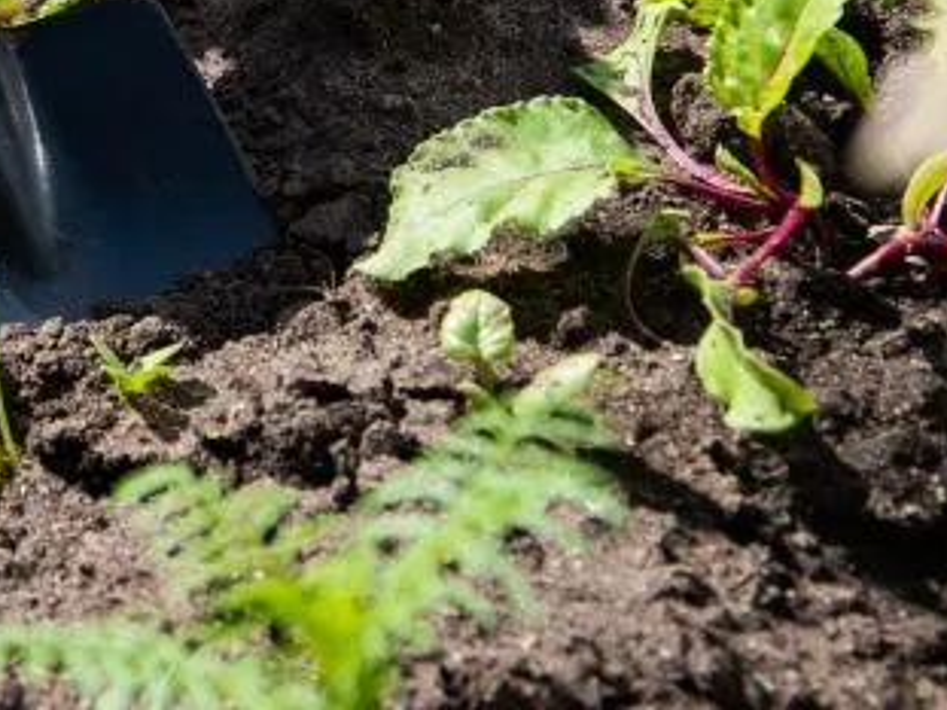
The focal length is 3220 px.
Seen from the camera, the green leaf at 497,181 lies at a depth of 61.1 centimeters.
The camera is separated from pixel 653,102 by 64.8 centimeters.
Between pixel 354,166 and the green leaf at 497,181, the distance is 6.3 centimeters.
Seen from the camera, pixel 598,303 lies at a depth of 61.8 centimeters.
